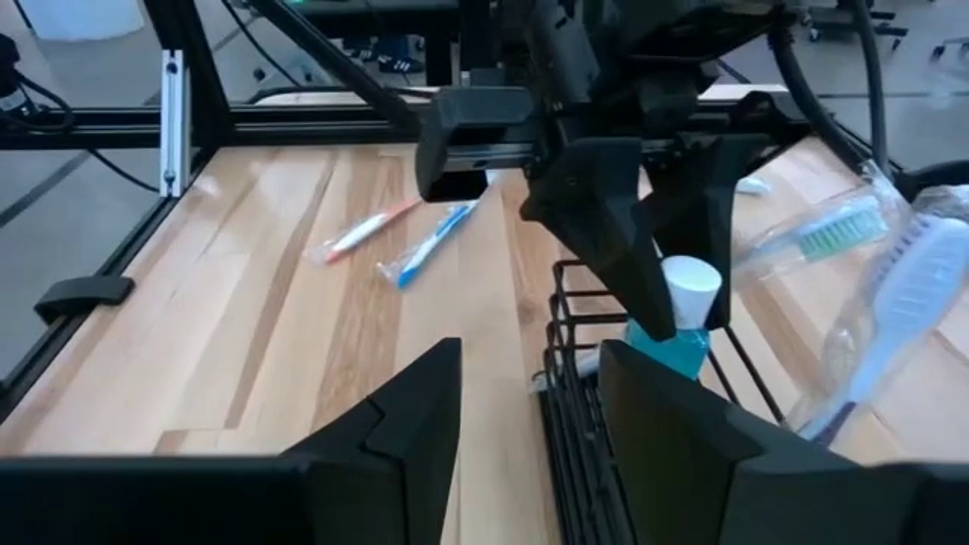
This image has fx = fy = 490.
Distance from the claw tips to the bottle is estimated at 101 millimetres.
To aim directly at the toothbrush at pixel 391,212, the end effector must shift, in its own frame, down.
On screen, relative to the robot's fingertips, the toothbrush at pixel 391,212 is higher.
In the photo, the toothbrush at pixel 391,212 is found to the left of the gripper.
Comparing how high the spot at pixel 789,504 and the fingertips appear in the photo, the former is lower.
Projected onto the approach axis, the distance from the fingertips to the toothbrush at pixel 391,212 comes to 353 millimetres.
